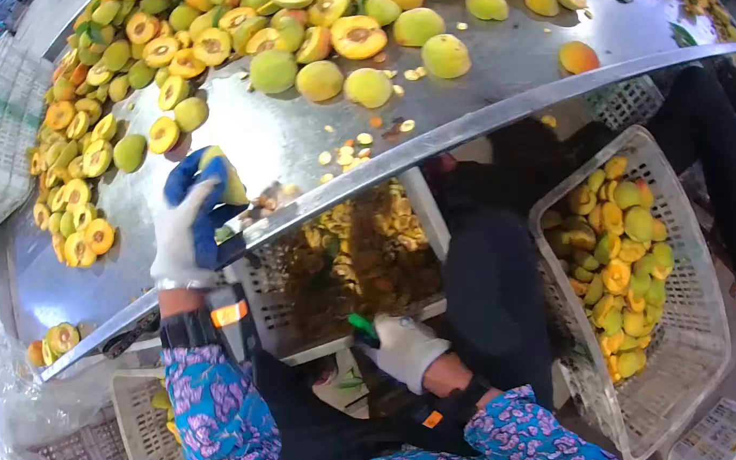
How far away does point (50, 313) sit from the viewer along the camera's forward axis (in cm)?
44.9

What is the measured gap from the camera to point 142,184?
17.05 inches

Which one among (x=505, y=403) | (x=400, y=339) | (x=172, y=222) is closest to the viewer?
(x=172, y=222)

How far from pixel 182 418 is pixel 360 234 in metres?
0.529

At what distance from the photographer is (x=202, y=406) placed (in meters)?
0.226

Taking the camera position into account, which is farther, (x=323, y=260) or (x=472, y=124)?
(x=323, y=260)

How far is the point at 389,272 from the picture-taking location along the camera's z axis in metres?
0.651

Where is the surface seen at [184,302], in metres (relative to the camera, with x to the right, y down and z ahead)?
(-0.164, 0.061, 0.258)

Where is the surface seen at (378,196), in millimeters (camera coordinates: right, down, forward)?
(25, -76, 740)

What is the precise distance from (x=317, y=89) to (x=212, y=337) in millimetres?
305

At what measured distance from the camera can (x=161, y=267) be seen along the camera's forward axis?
10.26 inches

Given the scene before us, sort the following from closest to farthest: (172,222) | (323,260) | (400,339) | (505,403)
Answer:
(172,222)
(505,403)
(400,339)
(323,260)

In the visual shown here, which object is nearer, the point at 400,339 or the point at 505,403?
the point at 505,403

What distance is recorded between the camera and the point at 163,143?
40.7 centimetres

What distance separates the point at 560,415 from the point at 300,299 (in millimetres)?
881

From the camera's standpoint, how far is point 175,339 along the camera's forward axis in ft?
0.805

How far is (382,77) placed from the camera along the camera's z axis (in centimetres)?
36.8

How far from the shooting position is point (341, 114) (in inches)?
15.14

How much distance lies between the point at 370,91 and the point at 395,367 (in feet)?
1.059

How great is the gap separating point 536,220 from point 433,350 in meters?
0.255

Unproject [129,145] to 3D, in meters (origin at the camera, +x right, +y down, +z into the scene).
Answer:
(-0.376, -0.157, 0.423)

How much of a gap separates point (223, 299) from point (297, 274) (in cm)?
44.9
